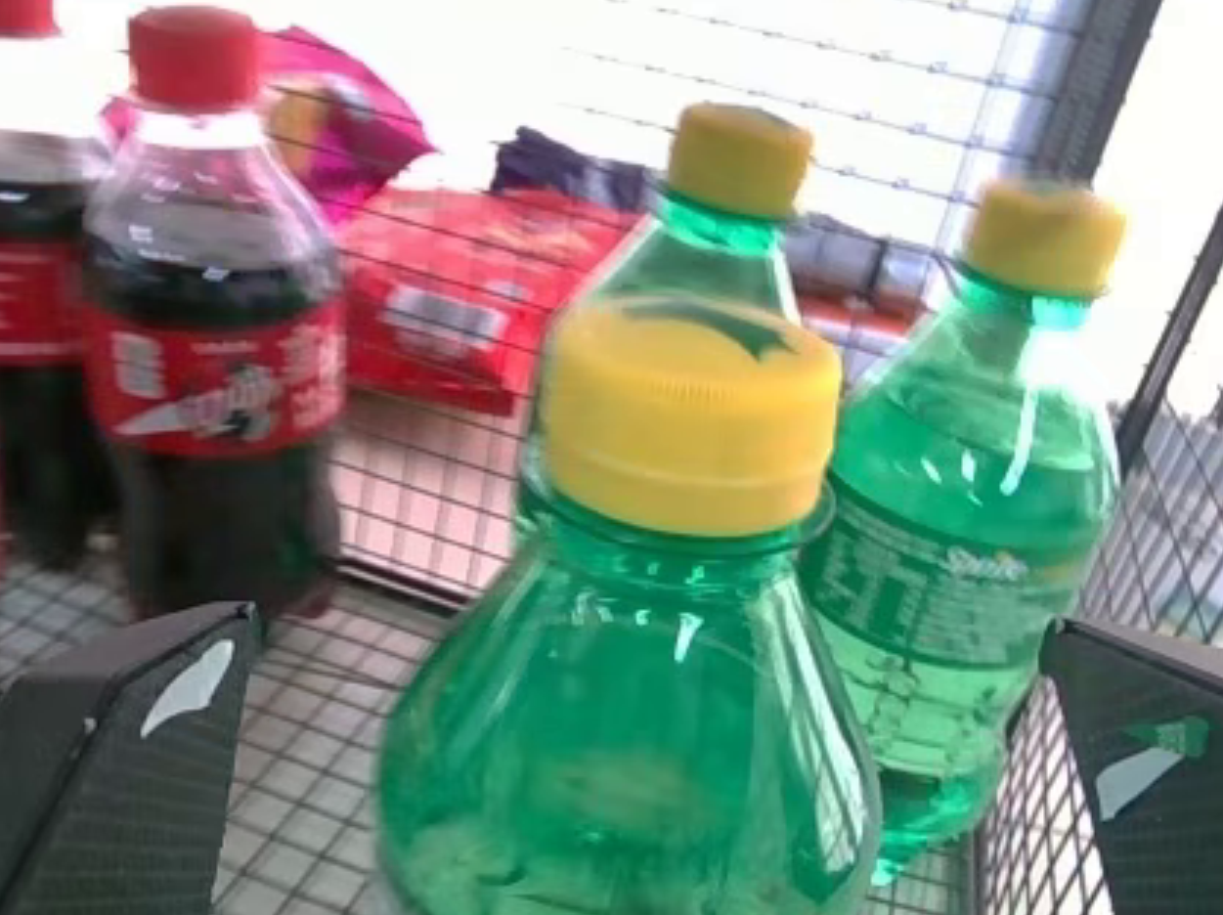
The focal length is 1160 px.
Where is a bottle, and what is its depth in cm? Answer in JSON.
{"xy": [626, 857], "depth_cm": 11.7}
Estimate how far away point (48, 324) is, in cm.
29.0
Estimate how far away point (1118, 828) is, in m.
0.090
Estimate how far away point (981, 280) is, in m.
0.225
